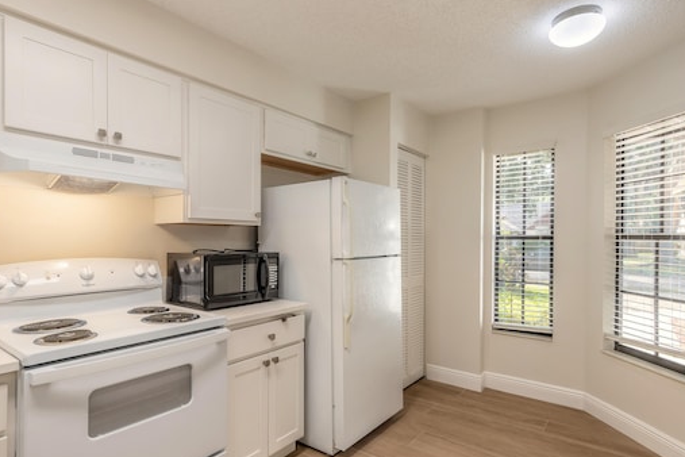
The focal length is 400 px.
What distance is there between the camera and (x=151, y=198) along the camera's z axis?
2398 mm

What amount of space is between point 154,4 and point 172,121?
592 mm

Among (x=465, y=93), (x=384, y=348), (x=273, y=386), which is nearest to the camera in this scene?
(x=273, y=386)

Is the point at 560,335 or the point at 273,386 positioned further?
the point at 560,335

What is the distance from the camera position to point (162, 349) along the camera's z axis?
5.31 feet

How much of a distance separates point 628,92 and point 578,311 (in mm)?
1677

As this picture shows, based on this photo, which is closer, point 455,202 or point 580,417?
point 580,417

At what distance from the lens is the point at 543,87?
3228 mm

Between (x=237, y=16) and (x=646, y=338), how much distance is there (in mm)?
3290

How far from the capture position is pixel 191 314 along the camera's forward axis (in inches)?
77.2

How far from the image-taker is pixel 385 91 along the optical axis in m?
3.26

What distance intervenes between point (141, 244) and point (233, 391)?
3.30 feet

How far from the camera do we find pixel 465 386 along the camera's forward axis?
3.65 metres

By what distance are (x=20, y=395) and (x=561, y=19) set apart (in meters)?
2.94

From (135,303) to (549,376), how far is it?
10.6ft

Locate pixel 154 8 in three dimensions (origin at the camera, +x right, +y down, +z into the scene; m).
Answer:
(-0.99, -1.15, 2.10)

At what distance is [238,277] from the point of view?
2381 mm

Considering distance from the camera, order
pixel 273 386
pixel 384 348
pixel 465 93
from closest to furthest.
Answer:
pixel 273 386 → pixel 384 348 → pixel 465 93

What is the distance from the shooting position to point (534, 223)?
3.53m

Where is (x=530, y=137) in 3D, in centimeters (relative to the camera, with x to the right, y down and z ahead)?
(163, -79, 355)

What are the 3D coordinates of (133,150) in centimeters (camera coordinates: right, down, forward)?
(-106, -39, 201)

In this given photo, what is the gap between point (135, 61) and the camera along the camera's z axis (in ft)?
6.69

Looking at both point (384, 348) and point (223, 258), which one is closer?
point (223, 258)
